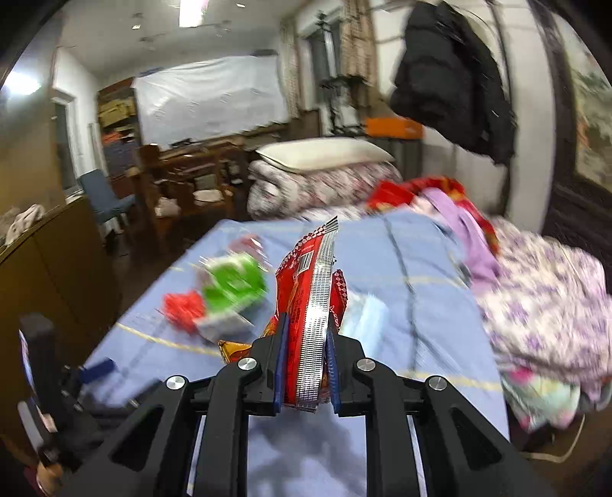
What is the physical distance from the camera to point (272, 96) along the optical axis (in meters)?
2.669

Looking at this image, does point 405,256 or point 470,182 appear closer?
point 405,256

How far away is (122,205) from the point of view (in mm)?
1604

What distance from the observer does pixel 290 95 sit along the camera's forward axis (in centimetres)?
243.0

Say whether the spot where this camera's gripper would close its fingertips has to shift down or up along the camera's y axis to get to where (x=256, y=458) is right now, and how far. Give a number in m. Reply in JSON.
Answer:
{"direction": "down", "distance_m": 0.115}

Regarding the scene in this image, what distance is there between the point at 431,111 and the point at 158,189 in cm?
140.8

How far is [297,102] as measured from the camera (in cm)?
244.0

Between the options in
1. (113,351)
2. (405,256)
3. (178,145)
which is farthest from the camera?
(178,145)

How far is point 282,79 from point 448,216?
10.516ft

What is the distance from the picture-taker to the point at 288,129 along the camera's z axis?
2914 millimetres

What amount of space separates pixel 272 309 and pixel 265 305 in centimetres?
1.3

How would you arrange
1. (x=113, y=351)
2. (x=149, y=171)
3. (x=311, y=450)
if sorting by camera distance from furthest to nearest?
(x=149, y=171), (x=113, y=351), (x=311, y=450)

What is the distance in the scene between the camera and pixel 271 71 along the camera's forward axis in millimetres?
2488

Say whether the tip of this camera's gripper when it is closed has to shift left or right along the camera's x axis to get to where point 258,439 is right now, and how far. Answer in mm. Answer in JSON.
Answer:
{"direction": "left", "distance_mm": 40}

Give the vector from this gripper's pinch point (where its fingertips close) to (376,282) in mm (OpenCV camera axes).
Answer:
(91, -8, 172)

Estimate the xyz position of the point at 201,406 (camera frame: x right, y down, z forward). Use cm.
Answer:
(-3.5, 4.9, 6.2)

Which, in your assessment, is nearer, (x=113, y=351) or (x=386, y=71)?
(x=113, y=351)

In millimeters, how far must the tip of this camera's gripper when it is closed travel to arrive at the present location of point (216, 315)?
130

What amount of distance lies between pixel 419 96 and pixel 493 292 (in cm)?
63.8

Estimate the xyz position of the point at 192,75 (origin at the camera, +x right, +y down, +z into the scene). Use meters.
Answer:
(-1.476, -2.374, 2.042)

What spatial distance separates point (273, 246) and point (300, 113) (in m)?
2.774

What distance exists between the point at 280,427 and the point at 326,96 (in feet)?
6.991

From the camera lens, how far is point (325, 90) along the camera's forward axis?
1593 millimetres

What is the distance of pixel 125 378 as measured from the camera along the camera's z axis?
0.187 m

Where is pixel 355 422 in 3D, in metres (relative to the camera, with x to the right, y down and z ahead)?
(0.038, 0.128, 0.153)

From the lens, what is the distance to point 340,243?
0.406 metres
